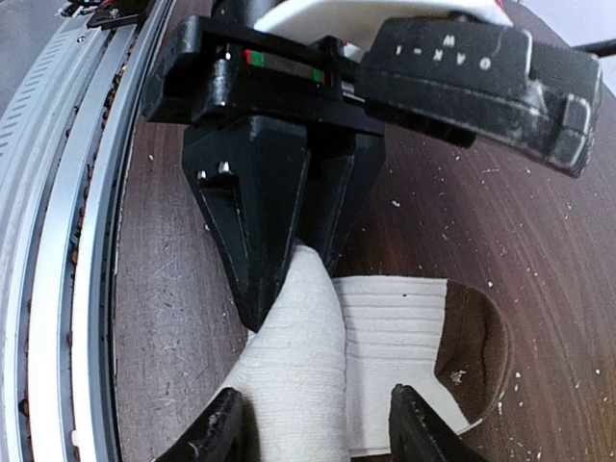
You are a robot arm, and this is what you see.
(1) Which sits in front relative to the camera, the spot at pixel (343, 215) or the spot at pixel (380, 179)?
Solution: the spot at pixel (343, 215)
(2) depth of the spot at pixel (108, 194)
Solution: approximately 0.163 m
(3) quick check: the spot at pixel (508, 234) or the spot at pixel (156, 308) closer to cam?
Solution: the spot at pixel (156, 308)
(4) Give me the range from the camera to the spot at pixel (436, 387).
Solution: approximately 0.125 m
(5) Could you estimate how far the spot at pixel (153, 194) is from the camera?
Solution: approximately 0.166 m
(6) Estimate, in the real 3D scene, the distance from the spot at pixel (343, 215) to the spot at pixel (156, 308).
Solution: approximately 0.095 m
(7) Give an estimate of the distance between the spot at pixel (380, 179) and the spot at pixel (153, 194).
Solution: approximately 0.131 m
